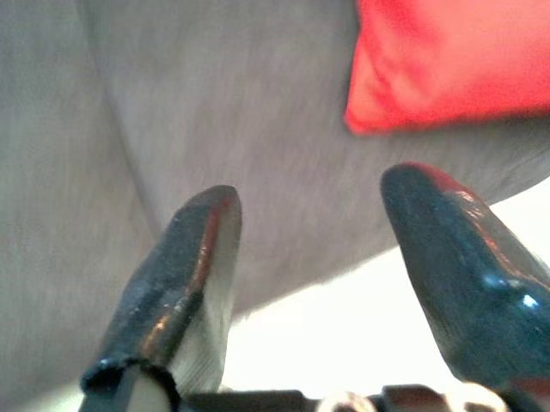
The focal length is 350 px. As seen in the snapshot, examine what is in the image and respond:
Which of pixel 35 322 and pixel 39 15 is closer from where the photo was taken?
pixel 35 322

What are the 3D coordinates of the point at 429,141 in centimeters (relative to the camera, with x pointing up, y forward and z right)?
(6.2, 37.2, 17.1)

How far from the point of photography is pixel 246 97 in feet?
1.133

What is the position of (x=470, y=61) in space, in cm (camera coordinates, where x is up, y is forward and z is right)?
(11.8, 29.5, 17.2)

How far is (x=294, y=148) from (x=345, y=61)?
4.39 inches

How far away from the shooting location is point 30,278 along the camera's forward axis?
286mm

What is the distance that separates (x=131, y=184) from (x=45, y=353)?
0.169m

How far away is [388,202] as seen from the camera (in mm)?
94

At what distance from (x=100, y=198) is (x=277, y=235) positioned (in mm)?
168

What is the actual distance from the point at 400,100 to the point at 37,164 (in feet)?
1.082

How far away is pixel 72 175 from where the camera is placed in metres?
0.306

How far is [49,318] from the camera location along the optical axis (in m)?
0.298

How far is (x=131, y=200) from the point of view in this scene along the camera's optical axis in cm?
32.3

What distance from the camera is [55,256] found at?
11.50 inches

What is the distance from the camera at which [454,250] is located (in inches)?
2.50

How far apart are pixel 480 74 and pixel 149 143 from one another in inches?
12.04

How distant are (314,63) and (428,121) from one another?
12.9cm

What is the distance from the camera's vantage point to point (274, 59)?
356 mm

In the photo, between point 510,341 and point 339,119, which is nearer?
point 510,341

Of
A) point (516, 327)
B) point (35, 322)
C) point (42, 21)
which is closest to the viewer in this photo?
point (516, 327)

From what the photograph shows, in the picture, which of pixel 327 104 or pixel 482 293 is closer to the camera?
pixel 482 293

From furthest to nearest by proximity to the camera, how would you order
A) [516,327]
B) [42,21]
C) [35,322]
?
[42,21] > [35,322] > [516,327]

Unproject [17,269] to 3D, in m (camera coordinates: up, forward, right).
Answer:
(-0.058, 0.282, -0.207)
